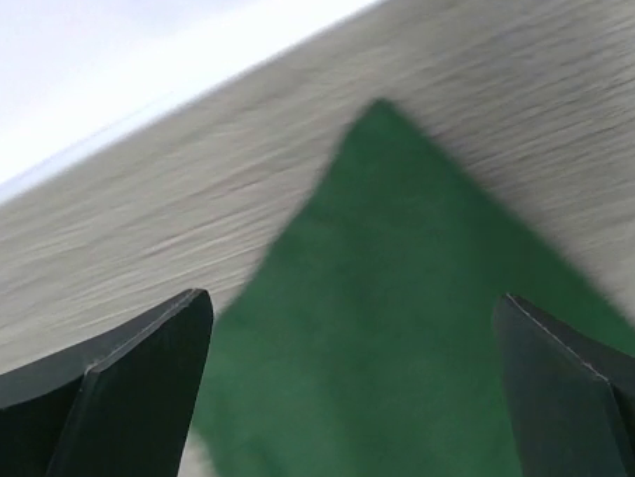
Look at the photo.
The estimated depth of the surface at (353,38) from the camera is 21.5 cm.
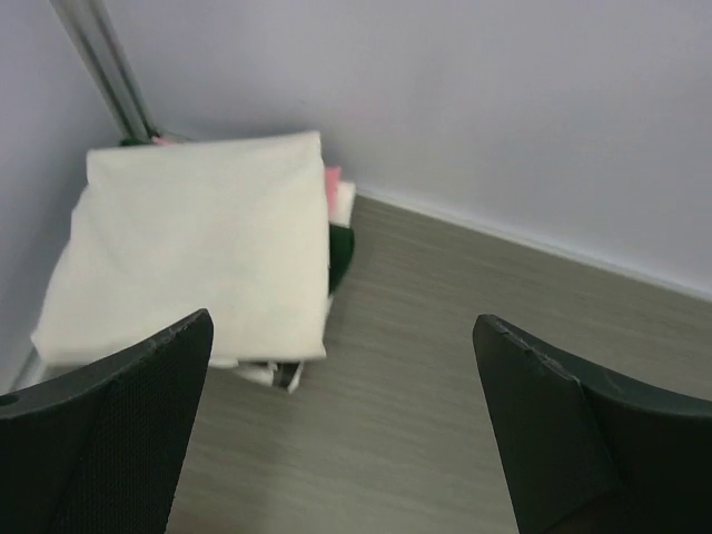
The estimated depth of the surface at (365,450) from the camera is 44.0 cm.
